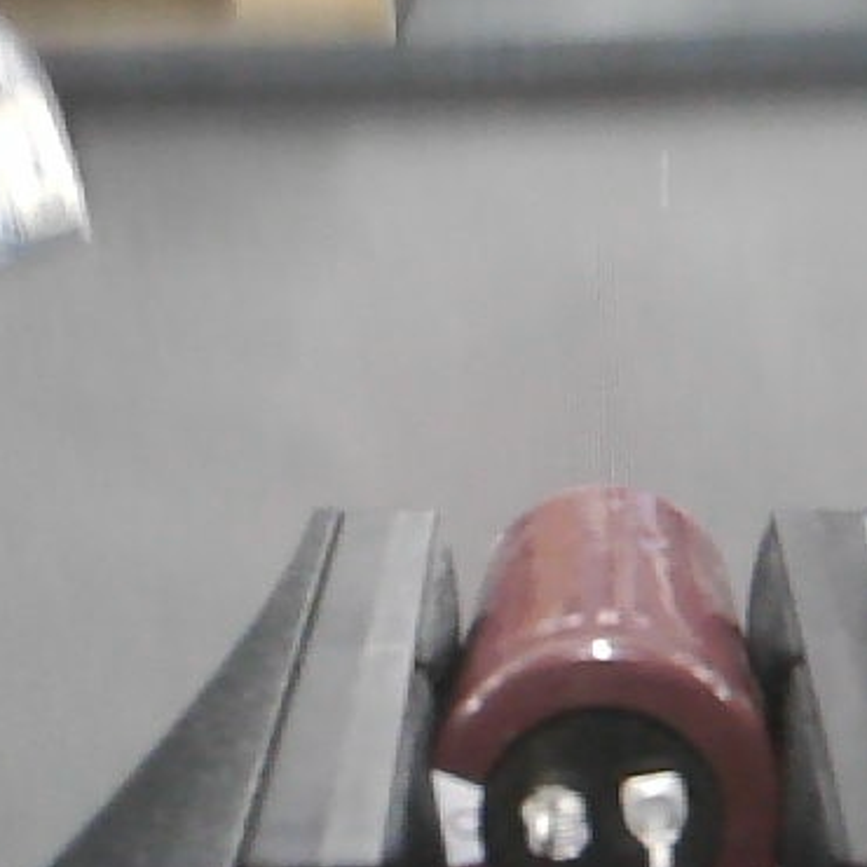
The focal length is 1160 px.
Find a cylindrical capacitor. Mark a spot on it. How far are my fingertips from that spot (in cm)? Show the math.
Where the fingertips would meet: pixel (599, 569), depth ≈ 12.0 cm
Cylindrical capacitor: pixel (603, 753), depth ≈ 9.2 cm
Ahead = object depth - fingertip depth = 9.2 - 12.0 = -2.8 cm
Right of the fingertips ≈ 0.0 cm
Down from the fingertips ≈ 0.8 cm
Total distance = √(ahead² + right² + down²) = √((-2.8)² + 0.0² + 0.8²) = 2.9 cm
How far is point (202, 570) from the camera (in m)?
0.553
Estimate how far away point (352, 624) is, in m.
0.093
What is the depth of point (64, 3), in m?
0.900
